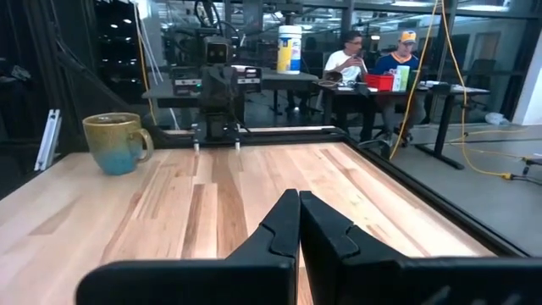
### Depth ordering question: pixel (318, 248) in front of pixel (520, 132) relative to the camera? Yes or no?
Yes

### Depth ordering question: pixel (212, 77) in front of pixel (514, 26) relative to the camera? Yes or no?
Yes

### Depth ordering question: pixel (36, 207) in front of pixel (517, 56) relative to the camera? Yes or no?
Yes

### In the actual world, pixel (520, 132) is how far from pixel (212, 77) (cm)?
538 centimetres

### Estimate the distance from the camera to pixel (325, 41). Give it in cm.
383 centimetres

### Report the point-to-point distance between pixel (36, 207) and pixel (517, 56). Give it in cm.
580 centimetres

### What is the direct line distance between pixel (325, 41) and pixel (318, 248) (cm)?
413 centimetres

